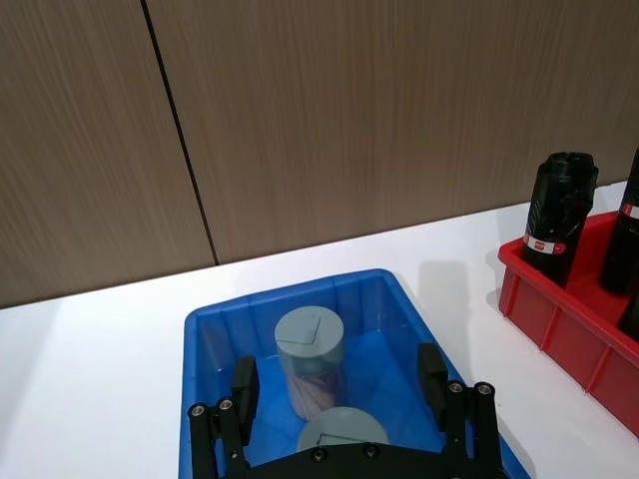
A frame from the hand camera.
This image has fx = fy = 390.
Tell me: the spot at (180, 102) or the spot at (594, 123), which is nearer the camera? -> The spot at (180, 102)
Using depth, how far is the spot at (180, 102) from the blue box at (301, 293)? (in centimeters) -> 22.4 centimeters
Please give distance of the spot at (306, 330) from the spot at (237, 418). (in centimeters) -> 12.1 centimeters
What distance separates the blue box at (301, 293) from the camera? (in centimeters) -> 32.7 centimeters
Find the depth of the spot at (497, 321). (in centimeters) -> 38.2 centimeters
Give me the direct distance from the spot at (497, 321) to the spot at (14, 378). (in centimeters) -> 46.1 centimeters
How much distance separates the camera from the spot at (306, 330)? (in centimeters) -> 27.0 centimeters
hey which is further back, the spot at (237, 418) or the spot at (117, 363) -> The spot at (117, 363)
